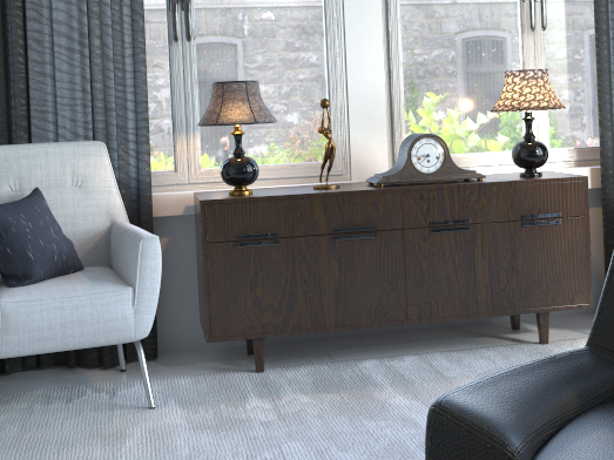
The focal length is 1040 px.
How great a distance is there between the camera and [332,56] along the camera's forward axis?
4024 mm

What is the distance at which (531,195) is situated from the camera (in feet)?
12.2

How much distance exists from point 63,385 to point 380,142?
4.87 feet

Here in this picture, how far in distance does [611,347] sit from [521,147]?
1.90 m

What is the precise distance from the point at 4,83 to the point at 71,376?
106 cm

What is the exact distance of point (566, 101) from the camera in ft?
13.9

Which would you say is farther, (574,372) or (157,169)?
(157,169)

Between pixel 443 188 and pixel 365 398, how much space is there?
2.69 feet

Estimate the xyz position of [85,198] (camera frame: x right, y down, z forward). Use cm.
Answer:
(-77, -11, 366)

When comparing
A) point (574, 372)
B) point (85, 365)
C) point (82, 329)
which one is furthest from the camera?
point (85, 365)

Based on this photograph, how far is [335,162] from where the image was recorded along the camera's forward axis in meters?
4.07

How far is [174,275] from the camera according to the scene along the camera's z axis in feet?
13.2

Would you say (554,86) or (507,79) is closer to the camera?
(507,79)

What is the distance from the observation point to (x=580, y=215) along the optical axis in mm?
3744

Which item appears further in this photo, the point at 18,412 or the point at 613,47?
the point at 613,47

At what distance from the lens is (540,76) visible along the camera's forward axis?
3.73m

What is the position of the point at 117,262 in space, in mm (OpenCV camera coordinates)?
(-622, 103, 3497)

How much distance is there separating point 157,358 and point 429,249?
43.4 inches

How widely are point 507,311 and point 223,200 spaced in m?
1.09

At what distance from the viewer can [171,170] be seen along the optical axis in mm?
3981

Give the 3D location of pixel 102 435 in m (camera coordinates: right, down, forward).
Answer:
(-0.58, 0.58, 3.05)

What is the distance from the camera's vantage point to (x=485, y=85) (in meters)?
4.17

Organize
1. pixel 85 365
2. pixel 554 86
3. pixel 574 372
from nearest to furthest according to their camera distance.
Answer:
1. pixel 574 372
2. pixel 85 365
3. pixel 554 86
